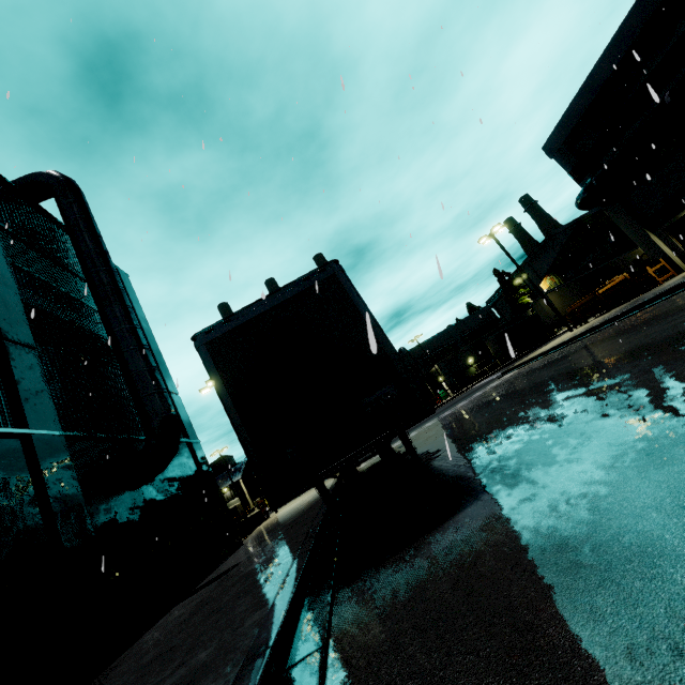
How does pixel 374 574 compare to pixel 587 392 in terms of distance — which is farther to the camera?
pixel 587 392

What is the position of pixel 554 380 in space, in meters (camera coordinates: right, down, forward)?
(6.32, 1.13, 10.19)

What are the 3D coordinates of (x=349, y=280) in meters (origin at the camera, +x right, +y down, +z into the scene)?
(0.11, -0.99, 5.50)

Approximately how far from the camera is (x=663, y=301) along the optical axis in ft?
44.3

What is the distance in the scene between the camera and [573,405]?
6230 millimetres

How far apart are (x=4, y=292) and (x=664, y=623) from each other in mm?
13064

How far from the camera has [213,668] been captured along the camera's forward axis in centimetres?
336

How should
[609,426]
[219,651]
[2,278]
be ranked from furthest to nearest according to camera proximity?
[2,278] > [609,426] > [219,651]

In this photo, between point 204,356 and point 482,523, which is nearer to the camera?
point 482,523

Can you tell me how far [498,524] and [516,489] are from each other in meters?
0.77

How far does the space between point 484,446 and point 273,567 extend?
476cm

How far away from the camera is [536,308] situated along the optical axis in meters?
33.4

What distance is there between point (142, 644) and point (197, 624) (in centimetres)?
213

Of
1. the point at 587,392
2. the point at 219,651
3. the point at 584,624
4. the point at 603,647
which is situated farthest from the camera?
the point at 587,392

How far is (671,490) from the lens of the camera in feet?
7.91

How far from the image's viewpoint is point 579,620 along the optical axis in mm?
1839

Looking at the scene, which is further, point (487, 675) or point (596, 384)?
point (596, 384)

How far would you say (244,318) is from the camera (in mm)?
5363

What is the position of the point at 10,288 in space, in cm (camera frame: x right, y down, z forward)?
(-905, -147, 933)

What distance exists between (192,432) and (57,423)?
767cm

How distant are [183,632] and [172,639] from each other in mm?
168

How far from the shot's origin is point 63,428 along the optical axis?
8805mm

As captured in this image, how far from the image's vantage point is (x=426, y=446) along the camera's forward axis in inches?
504
